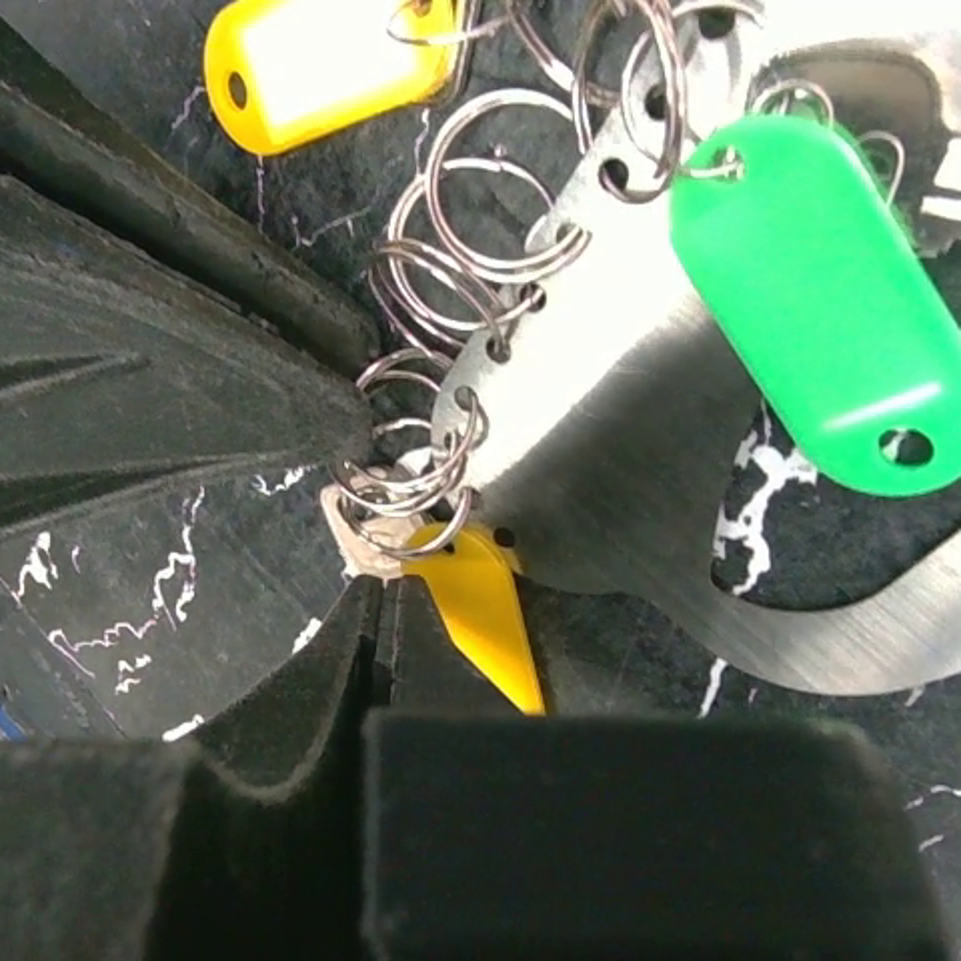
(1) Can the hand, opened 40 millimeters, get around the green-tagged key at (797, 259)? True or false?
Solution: True
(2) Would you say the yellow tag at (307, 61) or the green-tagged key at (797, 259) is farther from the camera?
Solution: yellow tag
